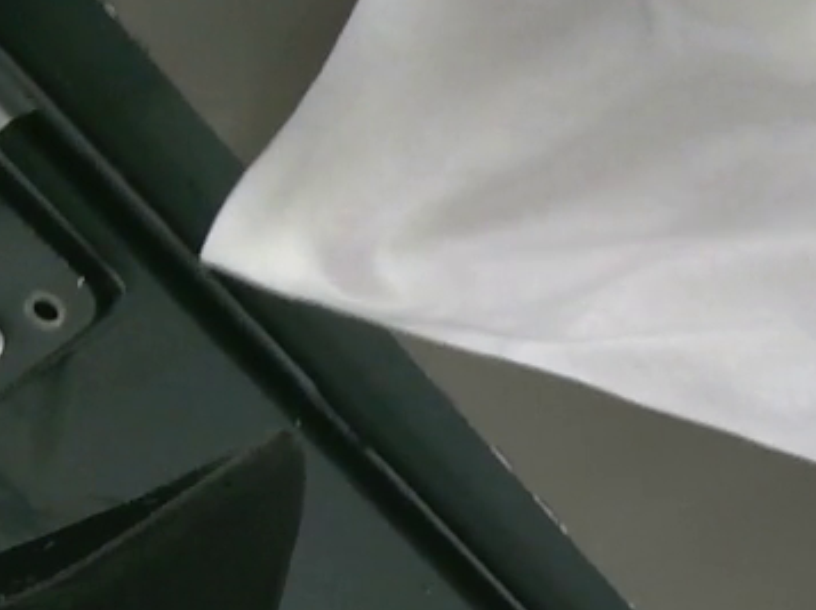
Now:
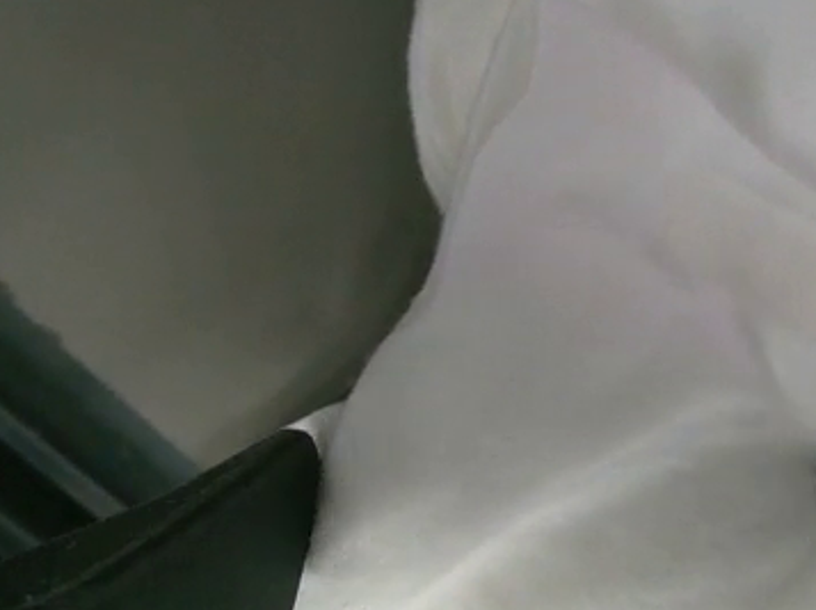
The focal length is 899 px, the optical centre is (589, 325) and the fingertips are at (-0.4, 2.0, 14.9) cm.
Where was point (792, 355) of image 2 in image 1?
[680, 26]
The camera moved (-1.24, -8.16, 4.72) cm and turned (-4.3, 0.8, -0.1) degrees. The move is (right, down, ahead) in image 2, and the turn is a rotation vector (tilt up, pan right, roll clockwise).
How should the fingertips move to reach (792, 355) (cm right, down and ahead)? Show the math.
Same point in image 1: (680, 26)
Lens distortion: small
Without the rotation = (680, 26) rotated by (4.3, -0.8, 0.1) degrees = (670, -50)
Disparity in y = -50 - 355 = -405 px
Pixels from centre = -50 - 325 = -375 px
Depth = (focal length · move down - pixels from centre · move ahead) / disparity = (899 · (-8.16) - (-375) · 4.72) / (-405) = (-7335.84 - (-1770)) / (-405) = -5565.84 / (-405) = 13.7 cm
Right of the camera = (x - centre x) · depth / focal length = (792 - 589) · 13.7 / 899 = 3.1 cm
Down from the camera = (y - centre y) · depth / focal length = (355 - 325) · 13.7 / 899 = 0.5 cm
From the fingertips = (right, down, depth) - fingertips = (3.1, 0.5, 13.7) - (-0.4, 2.0, 14.9) = (3.5, -1.5, -1.2) cm
Between the fingers? no
